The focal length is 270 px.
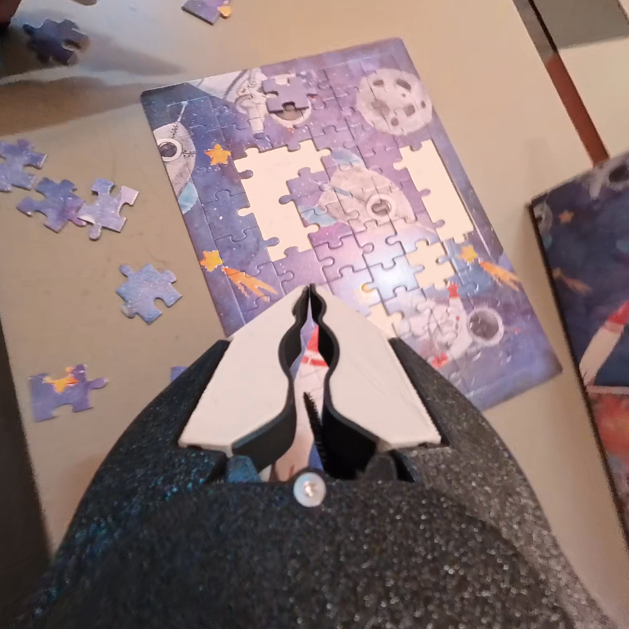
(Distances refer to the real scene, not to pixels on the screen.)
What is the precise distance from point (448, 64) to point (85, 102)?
0.287 meters

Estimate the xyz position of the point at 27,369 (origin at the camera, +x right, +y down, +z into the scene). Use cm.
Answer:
(-17.3, 3.3, 16.4)

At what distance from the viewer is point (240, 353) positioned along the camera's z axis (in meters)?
0.090

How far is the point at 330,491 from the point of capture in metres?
0.051

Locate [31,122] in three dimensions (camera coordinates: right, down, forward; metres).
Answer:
(-0.194, -0.132, 0.187)

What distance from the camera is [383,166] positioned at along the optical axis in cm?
21.2

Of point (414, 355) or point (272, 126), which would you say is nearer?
point (414, 355)

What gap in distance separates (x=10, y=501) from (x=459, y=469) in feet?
0.721

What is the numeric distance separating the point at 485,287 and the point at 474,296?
0.039ft

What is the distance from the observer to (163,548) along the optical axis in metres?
0.044

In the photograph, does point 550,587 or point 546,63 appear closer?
point 550,587

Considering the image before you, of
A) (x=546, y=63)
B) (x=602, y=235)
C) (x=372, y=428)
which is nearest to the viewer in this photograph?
(x=372, y=428)

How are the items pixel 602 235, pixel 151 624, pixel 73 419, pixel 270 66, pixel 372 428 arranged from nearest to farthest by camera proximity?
1. pixel 151 624
2. pixel 372 428
3. pixel 73 419
4. pixel 602 235
5. pixel 270 66

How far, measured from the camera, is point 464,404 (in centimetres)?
7.3

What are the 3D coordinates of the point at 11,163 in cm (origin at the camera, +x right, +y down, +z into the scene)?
(-20.1, -10.0, 18.1)

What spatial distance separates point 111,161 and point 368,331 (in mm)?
215

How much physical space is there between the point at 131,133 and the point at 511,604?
0.915ft

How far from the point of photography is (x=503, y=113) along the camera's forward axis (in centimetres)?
23.3

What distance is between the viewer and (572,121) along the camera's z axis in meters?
0.243

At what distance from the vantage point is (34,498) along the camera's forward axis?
0.151 m

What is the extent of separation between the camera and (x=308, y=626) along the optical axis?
0.037 meters

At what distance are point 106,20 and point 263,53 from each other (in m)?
0.117

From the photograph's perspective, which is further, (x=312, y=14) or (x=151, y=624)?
(x=312, y=14)
